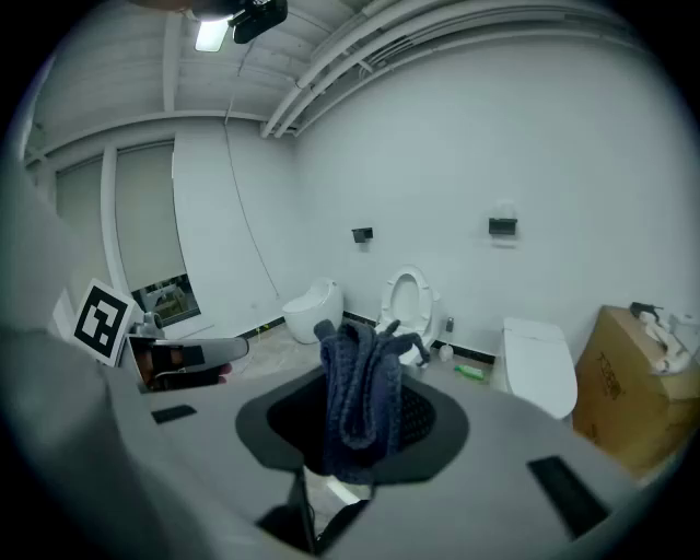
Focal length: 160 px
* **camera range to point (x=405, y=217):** 126 cm
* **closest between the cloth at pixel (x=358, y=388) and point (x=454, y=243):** The cloth at pixel (x=358, y=388)
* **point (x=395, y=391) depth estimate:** 7 cm
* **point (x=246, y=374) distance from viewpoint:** 126 cm
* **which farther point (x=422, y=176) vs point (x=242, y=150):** Point (x=242, y=150)
